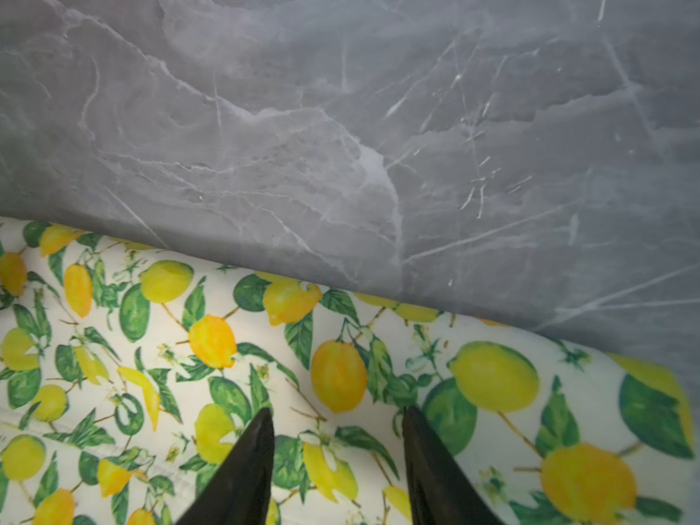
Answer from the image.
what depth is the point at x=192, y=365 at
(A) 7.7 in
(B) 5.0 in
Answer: B
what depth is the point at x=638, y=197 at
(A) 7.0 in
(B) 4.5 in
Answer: B
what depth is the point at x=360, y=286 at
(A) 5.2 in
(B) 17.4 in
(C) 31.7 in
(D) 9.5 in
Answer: A
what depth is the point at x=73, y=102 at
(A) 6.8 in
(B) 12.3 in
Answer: A
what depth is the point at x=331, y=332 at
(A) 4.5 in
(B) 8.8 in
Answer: A
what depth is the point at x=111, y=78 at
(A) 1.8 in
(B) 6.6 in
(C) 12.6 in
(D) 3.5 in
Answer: B
